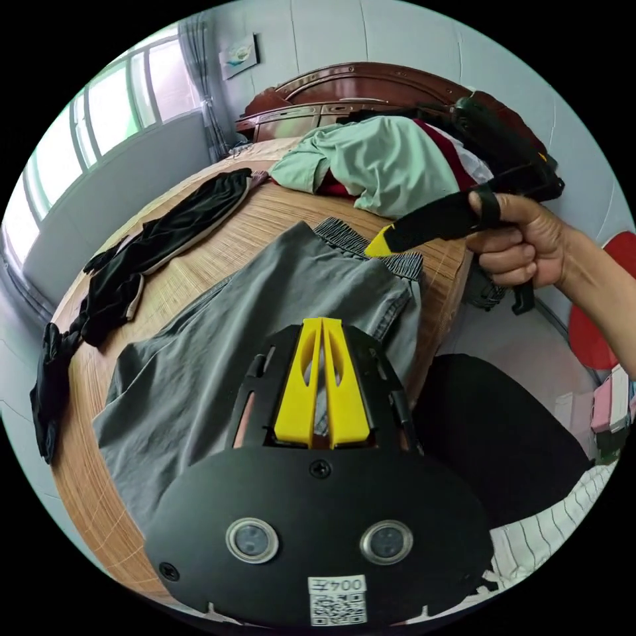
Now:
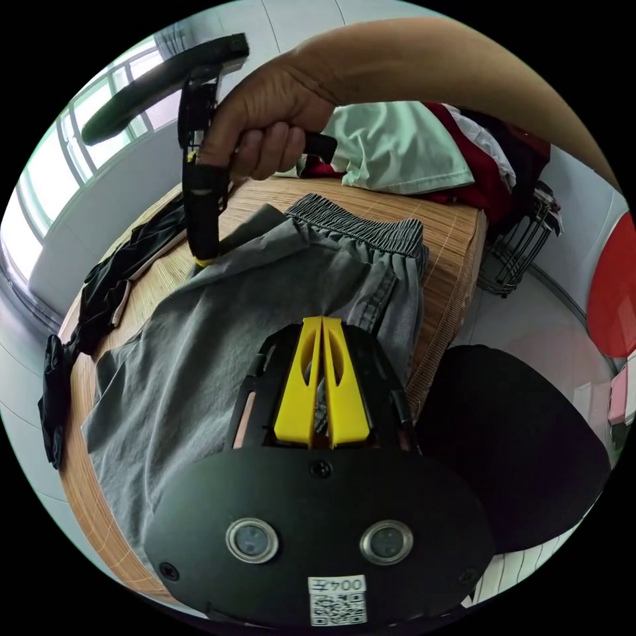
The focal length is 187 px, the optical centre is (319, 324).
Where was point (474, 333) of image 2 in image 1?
[457, 343]
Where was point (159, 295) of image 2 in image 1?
[185, 293]
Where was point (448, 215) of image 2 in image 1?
[442, 244]
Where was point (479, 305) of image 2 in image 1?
[463, 318]
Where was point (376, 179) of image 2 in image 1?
[386, 207]
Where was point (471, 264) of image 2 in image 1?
[458, 285]
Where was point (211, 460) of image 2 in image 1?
on the gripper
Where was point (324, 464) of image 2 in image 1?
on the gripper
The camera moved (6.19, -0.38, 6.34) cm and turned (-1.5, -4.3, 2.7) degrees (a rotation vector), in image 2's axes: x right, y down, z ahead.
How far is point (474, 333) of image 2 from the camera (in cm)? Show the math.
Same point in image 1: (457, 343)
Lens distortion: too large to triangulate
Depth: about 83.6 cm
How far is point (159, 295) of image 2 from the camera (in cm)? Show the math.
Same point in image 1: (185, 293)
Lens distortion: too large to triangulate
Depth: about 31.9 cm
